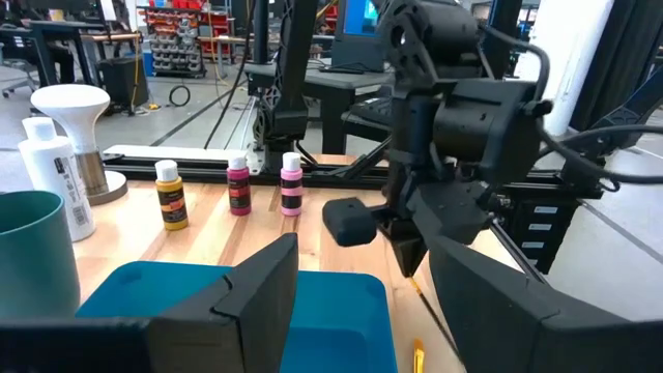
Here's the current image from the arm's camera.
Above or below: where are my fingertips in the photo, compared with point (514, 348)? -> above
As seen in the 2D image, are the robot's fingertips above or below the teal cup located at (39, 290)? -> above
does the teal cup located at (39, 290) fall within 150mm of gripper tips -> no
